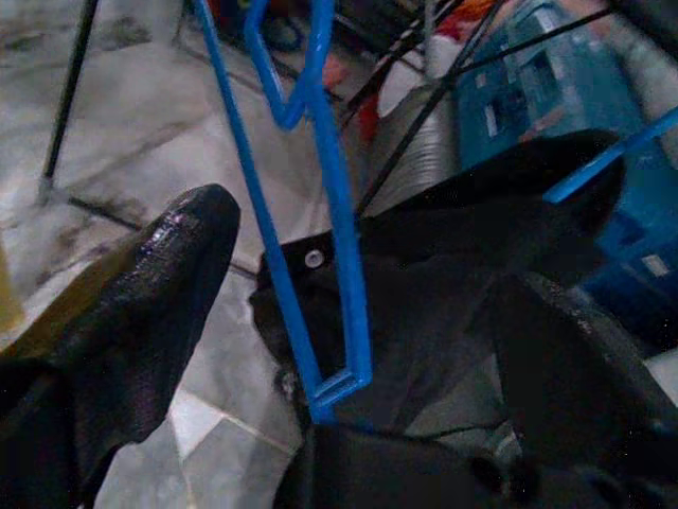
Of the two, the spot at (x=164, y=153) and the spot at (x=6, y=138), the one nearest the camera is the spot at (x=6, y=138).
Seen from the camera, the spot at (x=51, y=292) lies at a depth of seven hundred forty-seven millimetres.
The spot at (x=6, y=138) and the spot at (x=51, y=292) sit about three hundred thirty millimetres from each other.
